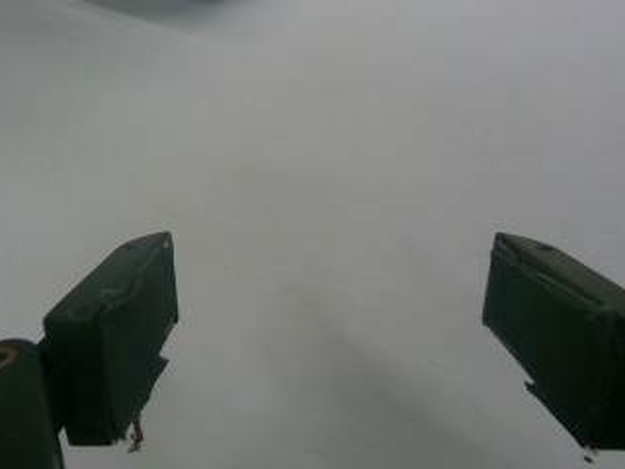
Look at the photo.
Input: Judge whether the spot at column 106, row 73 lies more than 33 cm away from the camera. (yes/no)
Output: No
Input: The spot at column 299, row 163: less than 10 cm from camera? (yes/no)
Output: No
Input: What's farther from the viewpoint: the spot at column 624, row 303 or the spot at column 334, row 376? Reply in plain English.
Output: Of the pair the spot at column 624, row 303 and the spot at column 334, row 376, the one farther out is the spot at column 334, row 376.
